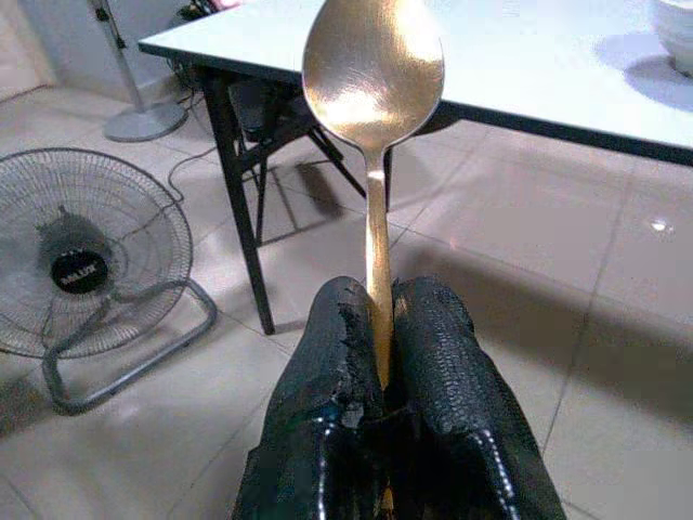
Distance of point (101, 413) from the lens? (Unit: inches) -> about 36.6 inches
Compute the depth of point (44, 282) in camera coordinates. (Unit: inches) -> about 32.7 inches
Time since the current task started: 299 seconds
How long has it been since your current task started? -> It has been 299 seconds since the current task started.
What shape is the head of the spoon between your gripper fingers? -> A rounded oval.
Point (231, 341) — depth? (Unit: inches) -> about 40.8 inches
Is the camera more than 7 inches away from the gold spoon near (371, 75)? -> no
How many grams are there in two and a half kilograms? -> There are 2,500 grams in two and a half kilograms.
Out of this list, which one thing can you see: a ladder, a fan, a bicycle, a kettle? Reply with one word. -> Fan
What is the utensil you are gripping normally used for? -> It is normally used for scooping up, eating or serving food.
